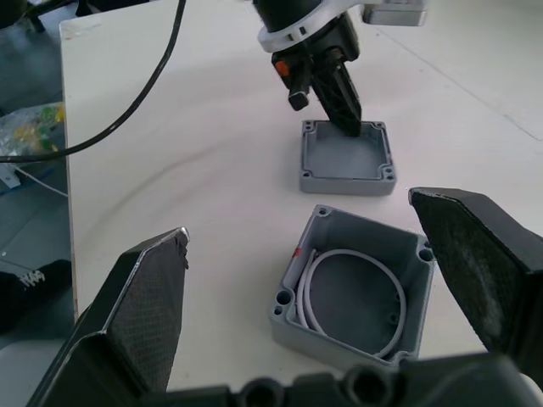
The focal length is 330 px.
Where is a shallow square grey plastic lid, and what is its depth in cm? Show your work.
Pixel: (348, 158)
Opposite edges: (302, 156), (391, 159)
Size in pixels = sqrt((391 - 302)^2 + (159 - 156)^2) = 89 px
Physical size ≈ 6.9 cm
Depth = focal length * physical size / size in pixels = 330 * 6.9 / 89 = 25.6 cm
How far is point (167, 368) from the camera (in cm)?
7.7
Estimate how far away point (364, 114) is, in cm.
30.6
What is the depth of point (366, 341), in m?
0.18
